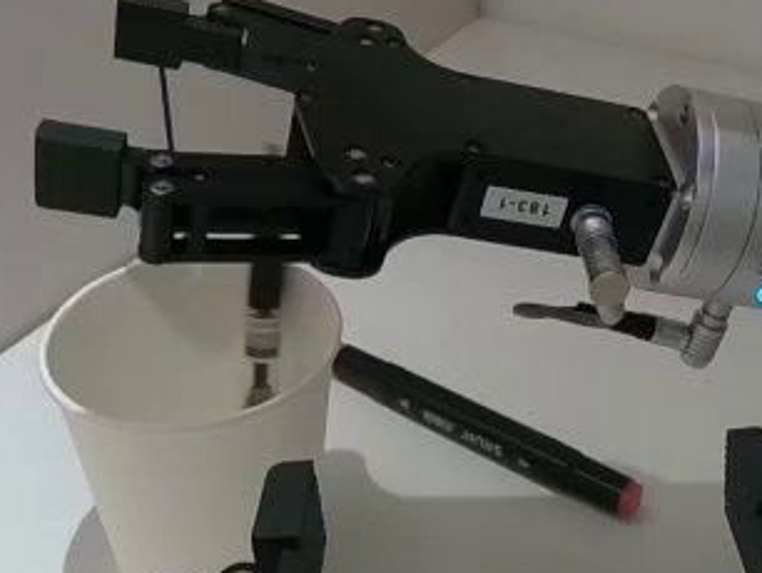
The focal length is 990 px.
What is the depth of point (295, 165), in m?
0.23
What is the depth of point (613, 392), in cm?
46.3
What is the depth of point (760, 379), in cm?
47.8
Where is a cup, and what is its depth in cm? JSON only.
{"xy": [145, 367], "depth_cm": 33.9}
